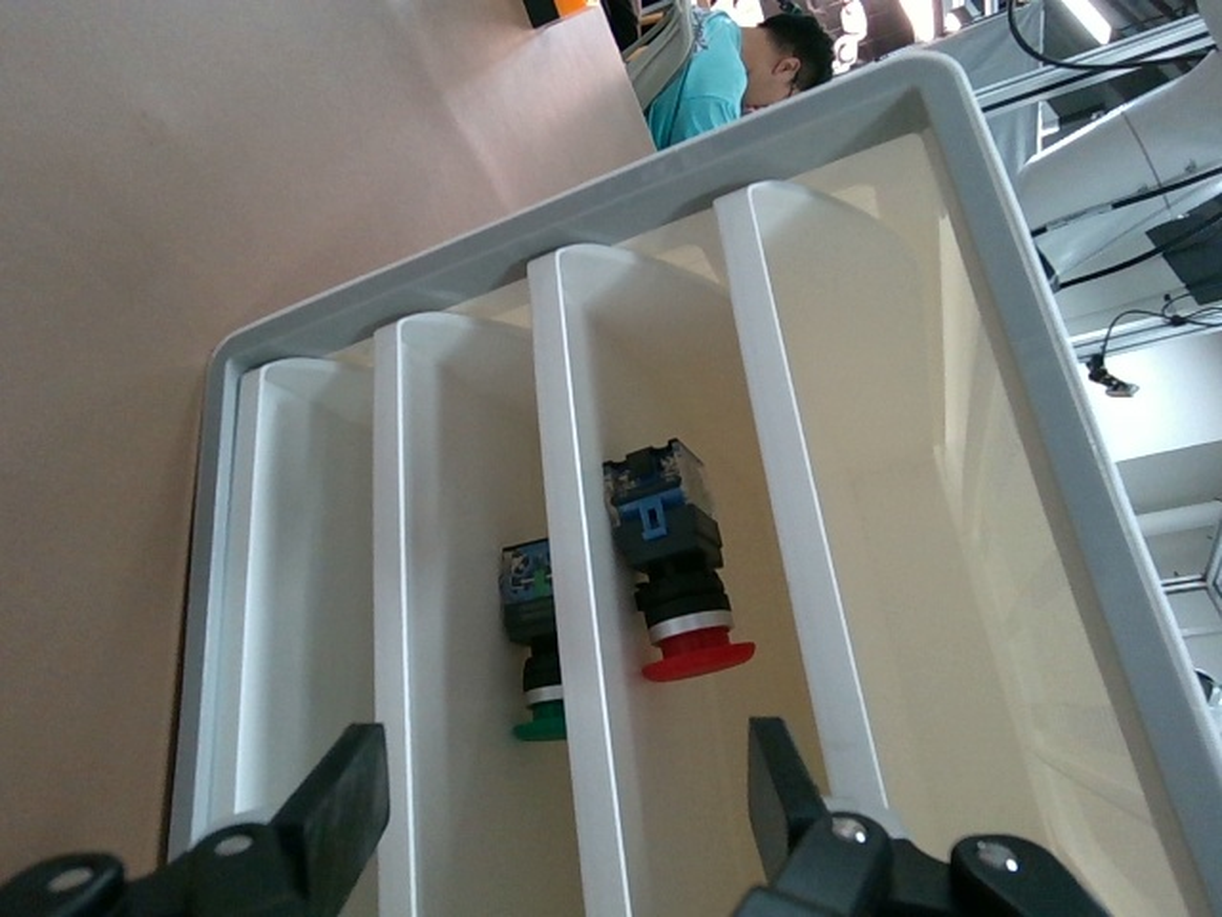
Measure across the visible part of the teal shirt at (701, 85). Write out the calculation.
Physical size ~ 15.8 cm
Edge pixels: (678, 74), (740, 104)
Size in the image = sqrt((740 - 678)**2 + (104 - 74)**2) = 69 px
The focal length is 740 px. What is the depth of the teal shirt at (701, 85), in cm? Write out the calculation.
Distance = focal length * physical size / size in the image = 740 * 15.8 / 69 = 169.4 cm
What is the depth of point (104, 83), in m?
0.284
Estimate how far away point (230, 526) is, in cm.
27.2
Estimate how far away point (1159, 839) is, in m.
0.147
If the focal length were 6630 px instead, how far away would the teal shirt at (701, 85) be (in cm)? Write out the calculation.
Distance = focal length * physical size / size in the image = 6630 * 15.8 / 69 = 1518.2 cm
